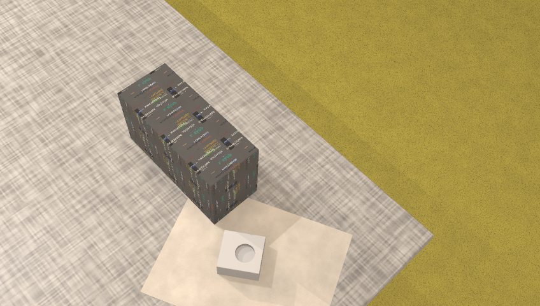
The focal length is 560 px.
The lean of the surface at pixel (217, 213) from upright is 0 degrees.
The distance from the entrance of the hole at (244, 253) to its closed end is 0.007 metres.
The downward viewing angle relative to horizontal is 58 degrees.
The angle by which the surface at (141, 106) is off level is 0 degrees.
